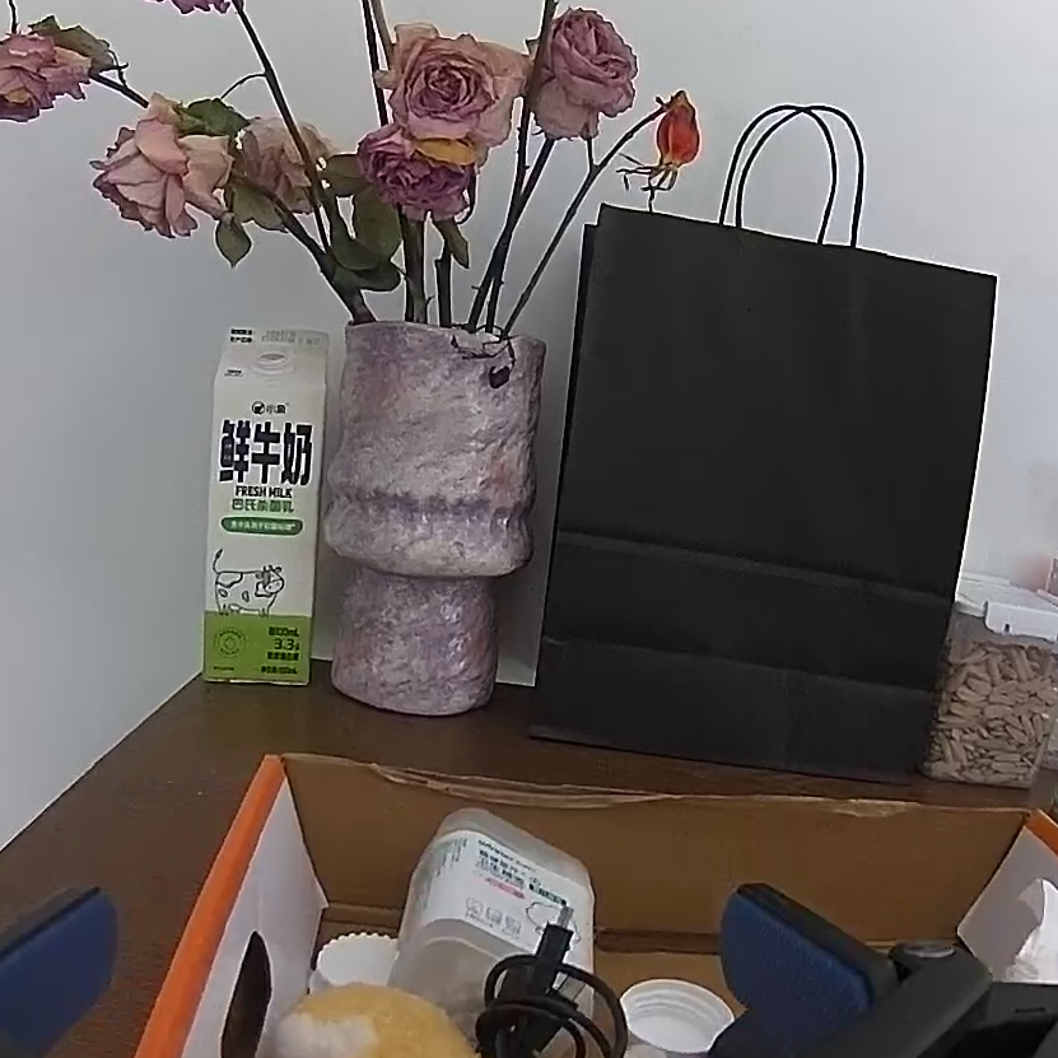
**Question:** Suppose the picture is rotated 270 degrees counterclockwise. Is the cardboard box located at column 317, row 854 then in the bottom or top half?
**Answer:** top

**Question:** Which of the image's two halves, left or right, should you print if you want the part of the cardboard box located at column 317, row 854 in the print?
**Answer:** left

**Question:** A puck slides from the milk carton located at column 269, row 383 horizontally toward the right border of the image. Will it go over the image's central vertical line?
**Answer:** yes

